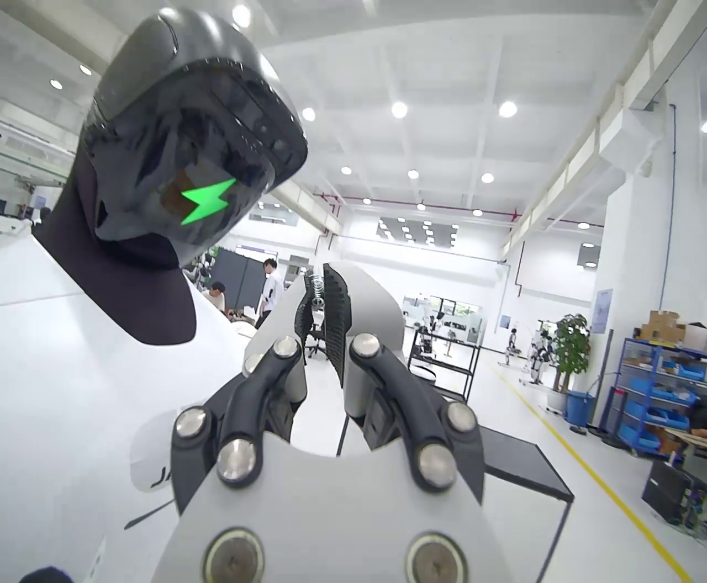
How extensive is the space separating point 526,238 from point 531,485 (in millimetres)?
8293

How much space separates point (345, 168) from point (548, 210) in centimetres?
499.1

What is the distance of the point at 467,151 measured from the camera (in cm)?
550.0

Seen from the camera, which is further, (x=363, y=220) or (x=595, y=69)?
(x=363, y=220)

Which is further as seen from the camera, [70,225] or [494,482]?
[494,482]

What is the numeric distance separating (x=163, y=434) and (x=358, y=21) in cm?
518.5

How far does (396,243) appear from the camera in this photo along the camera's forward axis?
8153 millimetres

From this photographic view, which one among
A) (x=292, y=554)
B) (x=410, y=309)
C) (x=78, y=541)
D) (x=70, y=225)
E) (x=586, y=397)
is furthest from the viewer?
(x=410, y=309)

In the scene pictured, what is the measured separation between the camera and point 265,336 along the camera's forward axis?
0.096 m

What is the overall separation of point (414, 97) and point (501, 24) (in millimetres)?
1639

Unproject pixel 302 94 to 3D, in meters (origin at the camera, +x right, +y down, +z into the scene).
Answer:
(-0.751, -3.614, 5.015)

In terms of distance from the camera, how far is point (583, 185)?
500.2cm

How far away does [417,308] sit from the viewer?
25.338 feet

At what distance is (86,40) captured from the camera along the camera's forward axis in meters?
3.345

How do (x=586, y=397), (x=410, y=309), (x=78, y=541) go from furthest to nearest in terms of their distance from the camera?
1. (x=410, y=309)
2. (x=586, y=397)
3. (x=78, y=541)

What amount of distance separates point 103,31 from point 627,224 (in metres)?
9.195

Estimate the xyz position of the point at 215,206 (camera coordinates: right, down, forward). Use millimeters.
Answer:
(-125, -75, 264)

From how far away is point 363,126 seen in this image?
5515mm

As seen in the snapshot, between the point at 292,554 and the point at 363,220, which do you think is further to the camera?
the point at 363,220

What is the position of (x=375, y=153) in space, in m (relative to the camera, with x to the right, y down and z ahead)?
(0.811, -3.069, 6.276)

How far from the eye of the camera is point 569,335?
5.291m

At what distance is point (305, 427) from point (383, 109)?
542.2 centimetres

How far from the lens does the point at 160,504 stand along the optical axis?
20.5cm
